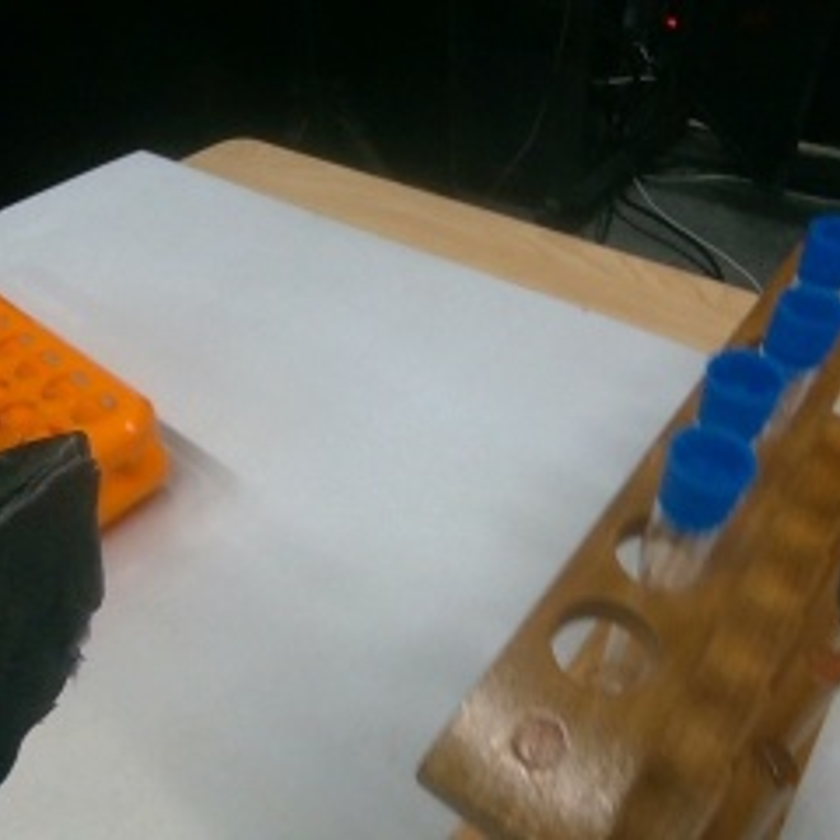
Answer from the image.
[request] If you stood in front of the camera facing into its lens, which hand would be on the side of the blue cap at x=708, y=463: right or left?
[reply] Left.
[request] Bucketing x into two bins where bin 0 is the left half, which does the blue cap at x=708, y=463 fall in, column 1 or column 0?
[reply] Column 1.
